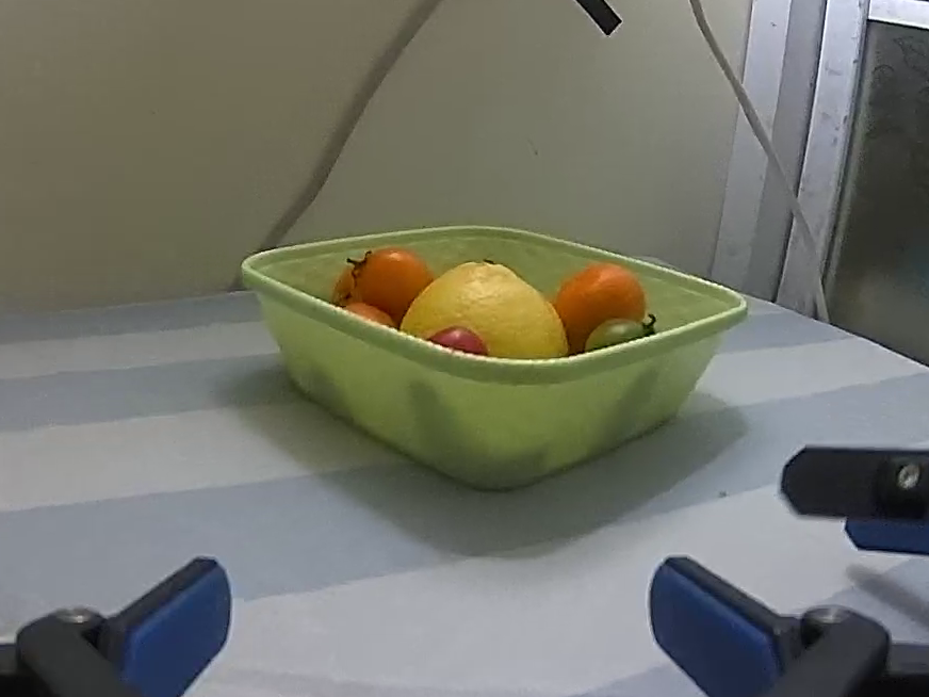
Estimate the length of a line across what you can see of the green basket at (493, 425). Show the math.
True size: about 17.8 cm
Edges: (255, 292), (681, 406)
Apparent size = sqrt((681 - 255)^2 + (406 - 292)^2) = 441 px
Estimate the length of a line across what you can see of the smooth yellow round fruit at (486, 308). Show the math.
True size: about 5.4 cm
Edges: (421, 291), (563, 329)
Apparent size = sqrt((563 - 421)^2 + (329 - 291)^2) = 147 px
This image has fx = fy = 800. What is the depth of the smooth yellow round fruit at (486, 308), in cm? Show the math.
Depth = focal length * true size / apparent size = 800 * 5.4 / 147 = 29.4 cm
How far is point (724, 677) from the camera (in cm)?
12.0
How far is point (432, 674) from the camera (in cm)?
19.1
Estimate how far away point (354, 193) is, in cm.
50.9
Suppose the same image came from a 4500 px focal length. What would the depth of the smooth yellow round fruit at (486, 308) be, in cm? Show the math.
Depth = focal length * true size / apparent size = 4500 * 5.4 / 147 = 165.3 cm
